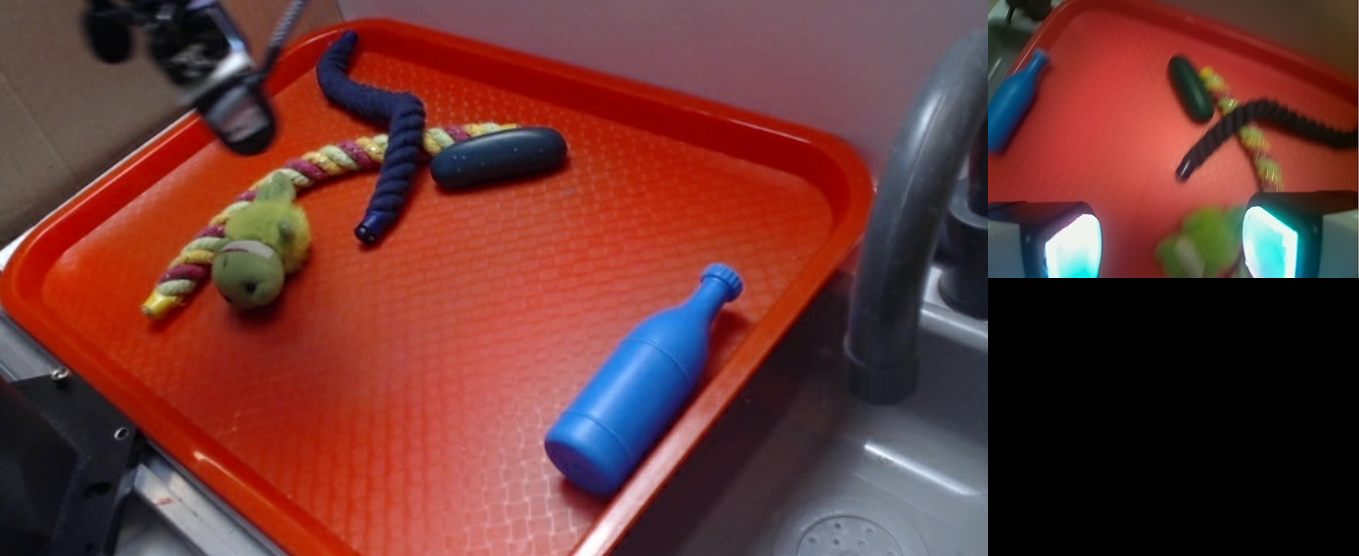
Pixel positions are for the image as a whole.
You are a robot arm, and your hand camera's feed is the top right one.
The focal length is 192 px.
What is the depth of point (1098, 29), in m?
0.215
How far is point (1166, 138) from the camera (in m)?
0.183
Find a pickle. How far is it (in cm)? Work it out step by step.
Location: (1191, 87)
Opposite edges: (1177, 96), (1202, 82)
Span in the image = sqrt((1202 - 1177)**2 + (96 - 82)**2) = 29 px
Physical span ~ 2.9 cm
Distance from the camera = focal length * physical span / span in the image = 192 * 2.9 / 29 = 19.2 cm
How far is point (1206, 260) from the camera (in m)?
0.133
